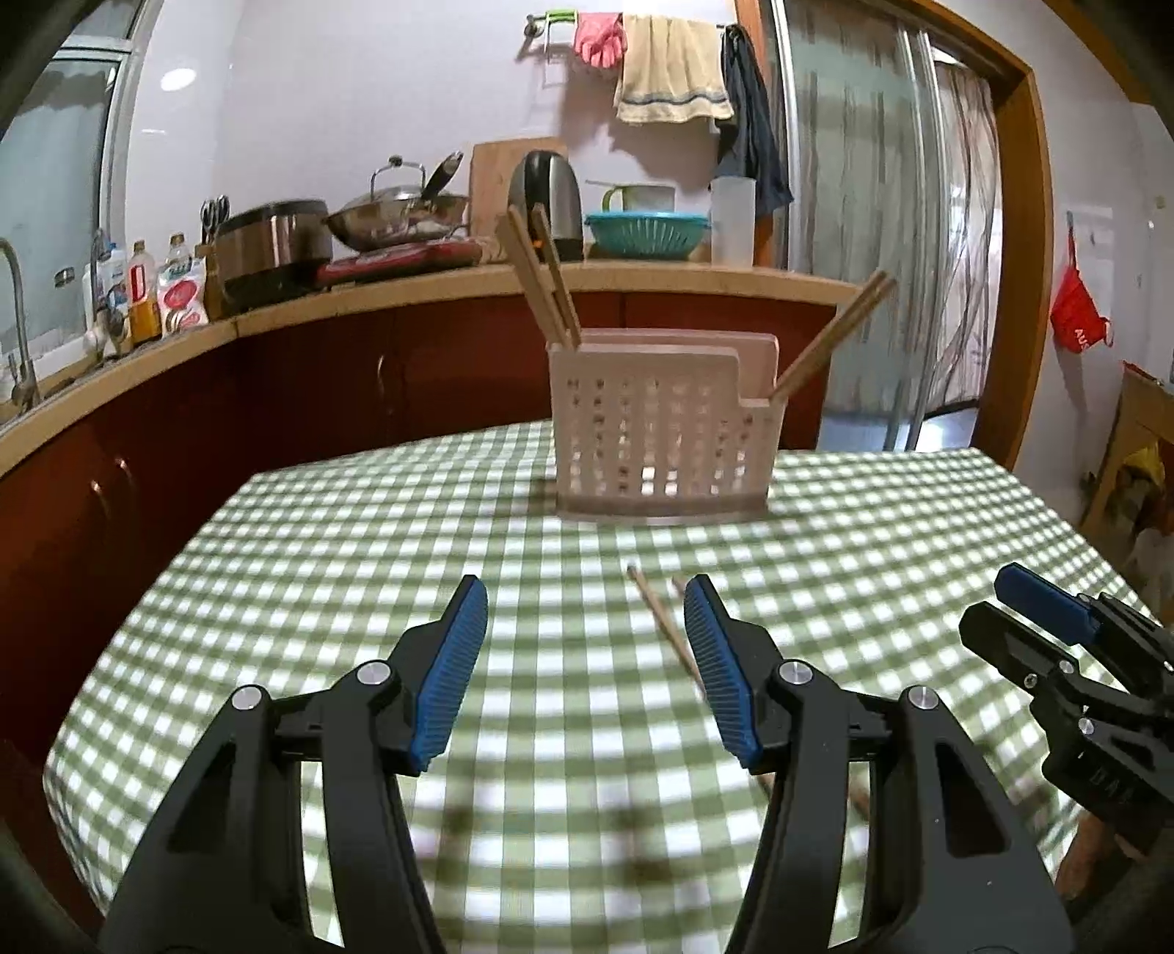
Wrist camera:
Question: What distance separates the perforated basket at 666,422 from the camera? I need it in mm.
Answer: 328 mm or so.

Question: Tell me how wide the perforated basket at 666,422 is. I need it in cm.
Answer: Approximately 17.9 cm.

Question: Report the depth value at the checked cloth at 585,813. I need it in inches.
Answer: Looks like 6.4 in.

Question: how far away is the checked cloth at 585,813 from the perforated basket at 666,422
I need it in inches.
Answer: Just about 10.2 in.

